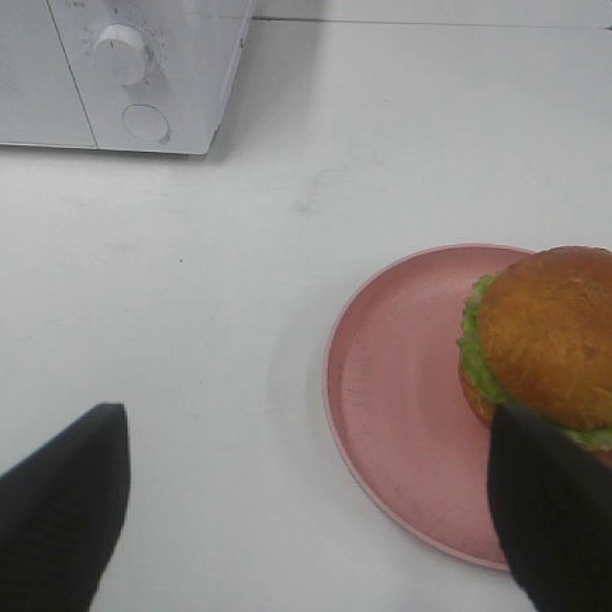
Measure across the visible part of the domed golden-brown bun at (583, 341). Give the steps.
True size ≈ 9.4 cm
Opposite edges: (567, 247), (598, 427)
Size in the image = √((598 − 567)² + (427 − 247)²) = 183 px
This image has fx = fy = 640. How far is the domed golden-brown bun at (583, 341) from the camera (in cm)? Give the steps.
Distance = focal length × true size / size in the image = 640 × 9.4 / 183 = 32.9 cm
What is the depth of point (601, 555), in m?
0.083
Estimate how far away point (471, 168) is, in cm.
53.3
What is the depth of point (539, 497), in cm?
10.0
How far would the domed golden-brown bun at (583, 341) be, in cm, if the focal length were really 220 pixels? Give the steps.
Distance = focal length × true size / size in the image = 220 × 9.4 / 183 = 11.3 cm
